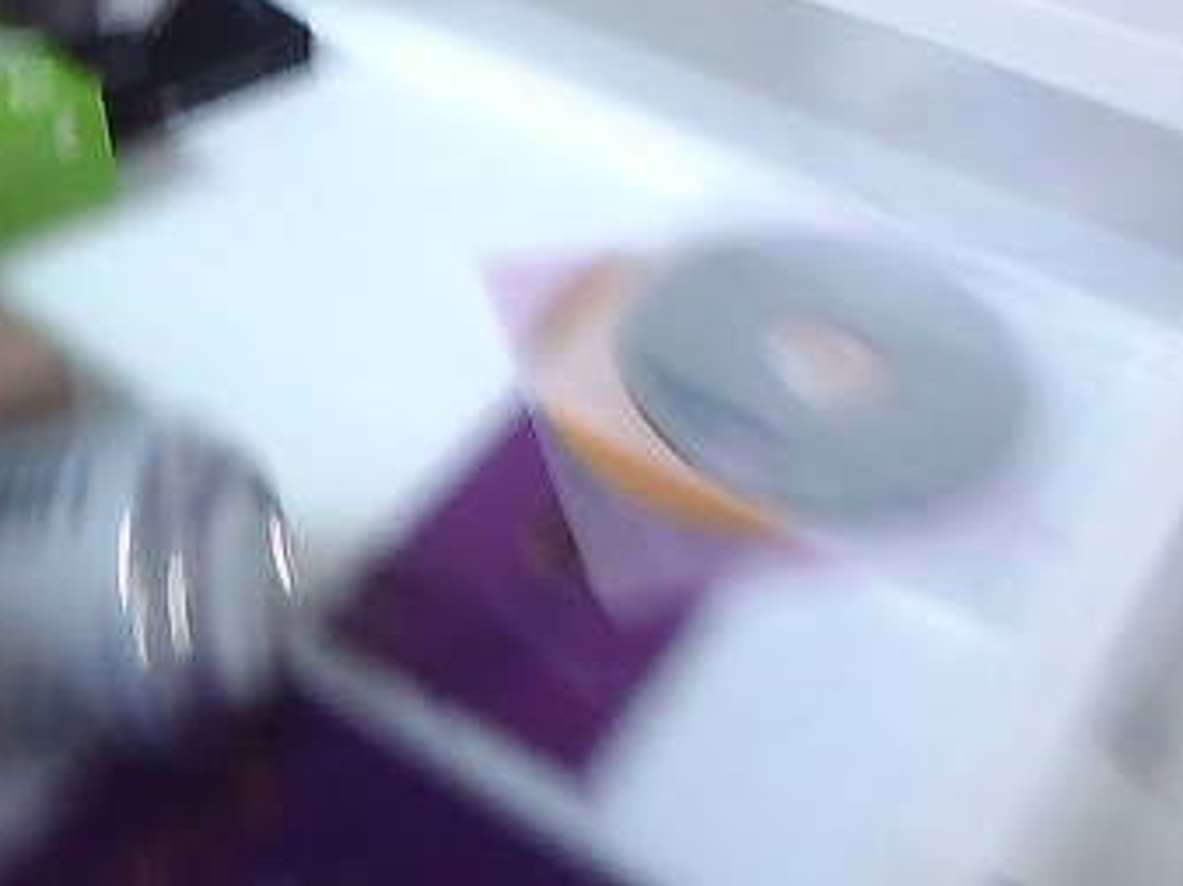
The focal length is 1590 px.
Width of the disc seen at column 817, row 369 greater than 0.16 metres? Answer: no
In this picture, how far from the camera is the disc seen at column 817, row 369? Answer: It's about 18.2 inches away.
